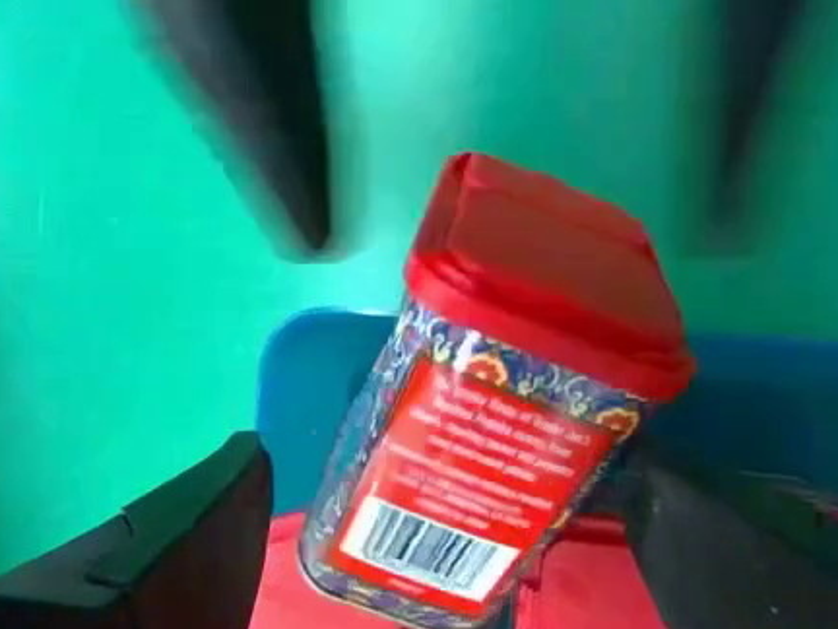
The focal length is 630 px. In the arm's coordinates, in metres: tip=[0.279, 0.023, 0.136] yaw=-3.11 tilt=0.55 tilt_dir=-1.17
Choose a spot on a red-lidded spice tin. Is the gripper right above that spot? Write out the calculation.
Red-lidded spice tin: pixel (503, 406)
Spot straight below the gripper: (442, 464)
Offset right in the picture ≈ 0.011 m
Offset up in the picture ≈ 0.010 m
Picture right, in the arm's axes = (cos(yaw), sin(yaw)) = (cos(-3.11), sin(-3.11)) = (-1.000, -0.032)
Picture up, in the arm's axes = (-sin(yaw), cos(yaw)) = (0.032, -1.000)
Move = offset right · picture right + offset up · picture up = 0.011 · (-1.000, -0.032) + 0.010 · (0.032, -1.000) = (-0.011, -0.010) m
New position = tip + move = (0.279, 0.023) + (-0.011, -0.010) = (0.268, 0.013) m
Distance to move = √((-0.011)² + (-0.010)²) = 0.015 m
Lined up (within 0.02 m)? 0.015 < 0.02, so yes
